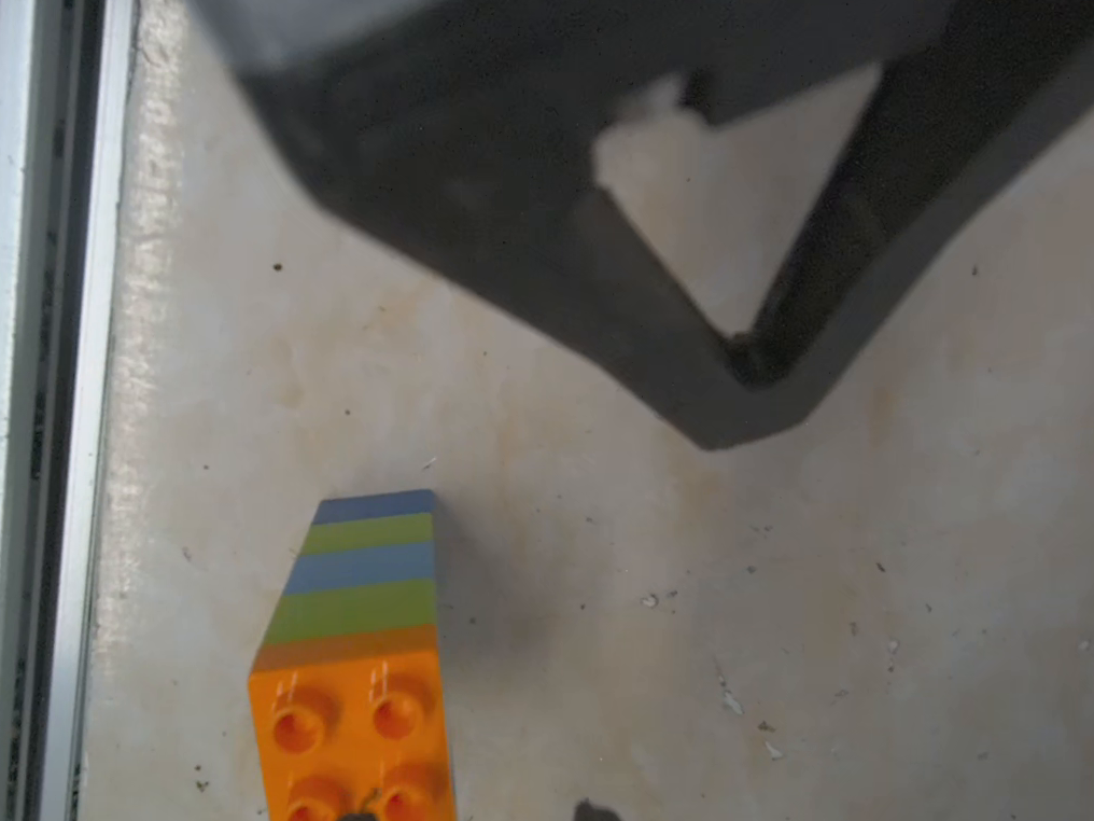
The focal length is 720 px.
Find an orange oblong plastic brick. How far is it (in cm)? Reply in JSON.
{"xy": [347, 681], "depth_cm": 11.2}
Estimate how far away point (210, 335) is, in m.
0.194
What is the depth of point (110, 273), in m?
0.190
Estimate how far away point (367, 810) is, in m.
0.108
